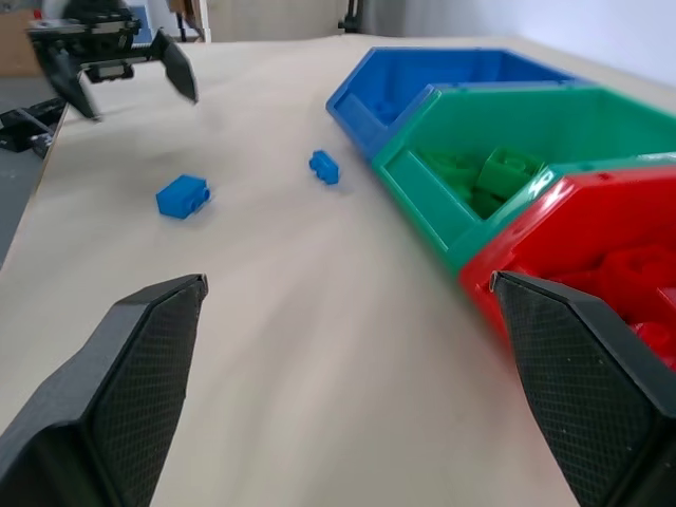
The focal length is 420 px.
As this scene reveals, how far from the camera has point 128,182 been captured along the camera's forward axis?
0.31m

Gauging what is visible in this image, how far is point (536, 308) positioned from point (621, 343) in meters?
0.02

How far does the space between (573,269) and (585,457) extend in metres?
0.16

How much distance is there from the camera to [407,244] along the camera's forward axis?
0.863 ft

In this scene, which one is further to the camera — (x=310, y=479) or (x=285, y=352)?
(x=285, y=352)

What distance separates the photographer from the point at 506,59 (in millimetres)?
391

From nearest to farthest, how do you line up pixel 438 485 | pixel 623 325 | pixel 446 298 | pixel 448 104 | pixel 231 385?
pixel 623 325
pixel 438 485
pixel 231 385
pixel 446 298
pixel 448 104

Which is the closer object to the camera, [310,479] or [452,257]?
[310,479]

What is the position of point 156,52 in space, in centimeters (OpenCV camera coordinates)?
(-14.8, -16.9, 35.3)

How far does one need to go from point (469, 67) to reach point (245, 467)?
1.270ft

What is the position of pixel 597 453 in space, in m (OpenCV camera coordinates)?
(0.042, 0.032, 0.066)

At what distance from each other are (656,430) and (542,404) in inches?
1.04

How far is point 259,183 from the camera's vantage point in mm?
316

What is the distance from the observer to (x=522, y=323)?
9.0 centimetres

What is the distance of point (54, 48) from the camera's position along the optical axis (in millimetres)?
308

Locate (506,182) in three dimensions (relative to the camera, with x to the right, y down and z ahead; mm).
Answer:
(108, -42, 256)

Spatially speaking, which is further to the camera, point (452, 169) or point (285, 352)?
point (452, 169)

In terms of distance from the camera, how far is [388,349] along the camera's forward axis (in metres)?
0.20

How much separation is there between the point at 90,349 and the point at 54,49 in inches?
13.38

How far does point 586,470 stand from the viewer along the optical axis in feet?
0.22

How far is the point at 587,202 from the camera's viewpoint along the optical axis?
180mm

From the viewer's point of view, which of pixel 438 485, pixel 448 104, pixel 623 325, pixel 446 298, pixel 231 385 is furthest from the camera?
pixel 448 104

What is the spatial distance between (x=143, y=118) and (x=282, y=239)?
0.23m
